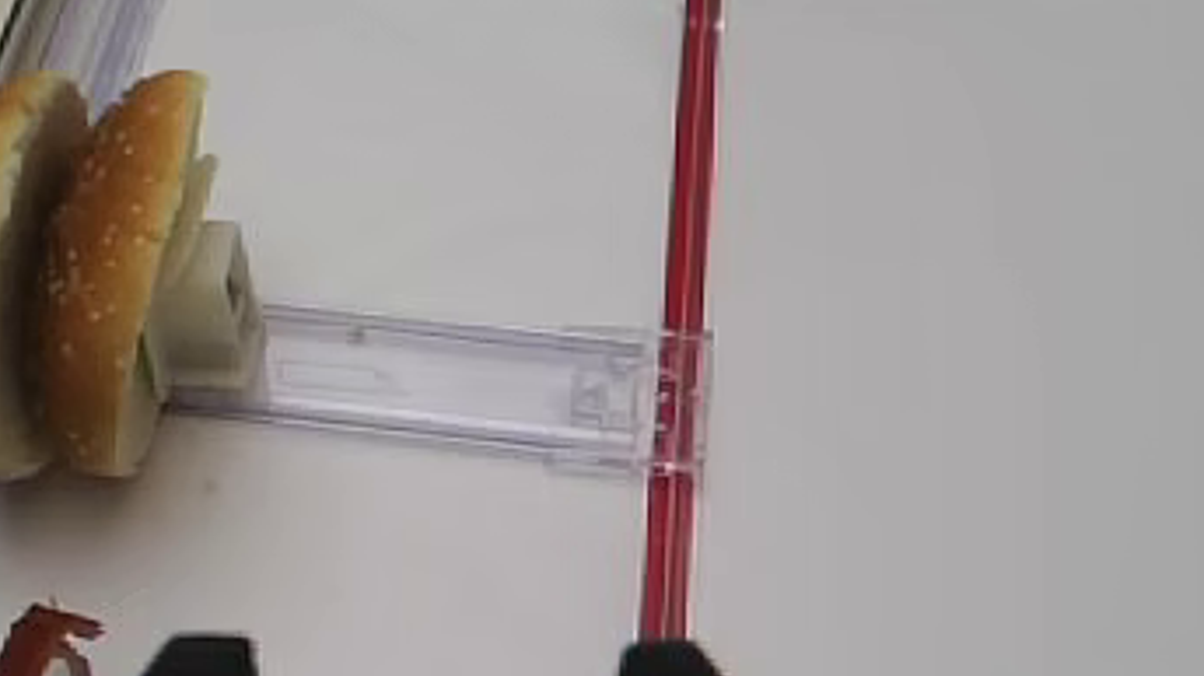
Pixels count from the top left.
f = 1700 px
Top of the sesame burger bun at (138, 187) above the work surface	8.1 centimeters
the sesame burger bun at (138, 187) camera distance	34.6 centimeters
